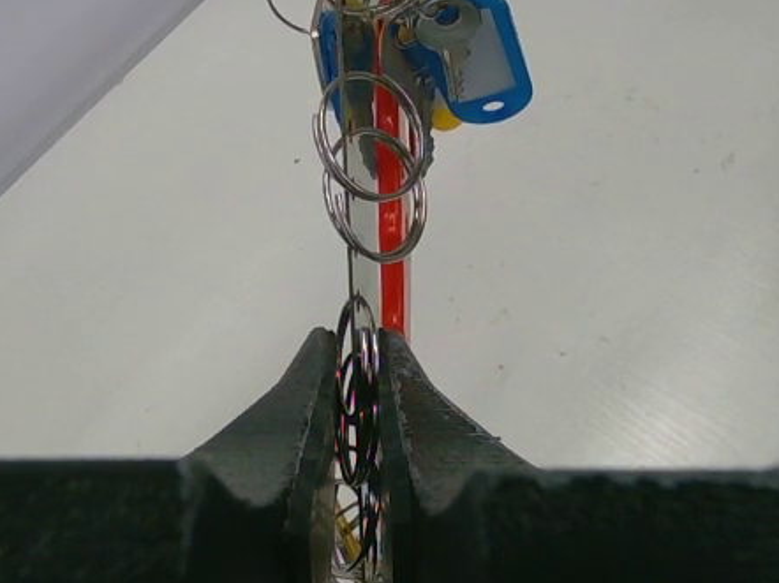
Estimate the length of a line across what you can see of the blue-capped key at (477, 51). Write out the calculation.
Physical size ≈ 1.6 cm
Opposite edges: (427, 67), (518, 40)
Apparent size = sqrt((518 - 427)^2 + (67 - 40)^2) = 95 px
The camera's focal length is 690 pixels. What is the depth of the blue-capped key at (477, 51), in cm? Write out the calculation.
Distance = focal length * physical size / apparent size = 690 * 1.6 / 95 = 11.6 cm
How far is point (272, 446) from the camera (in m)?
0.082
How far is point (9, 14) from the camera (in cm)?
62.2
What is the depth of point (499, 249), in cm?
52.5
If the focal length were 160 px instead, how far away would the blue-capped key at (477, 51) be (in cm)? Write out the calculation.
Distance = focal length * physical size / apparent size = 160 * 1.6 / 95 = 2.7 cm
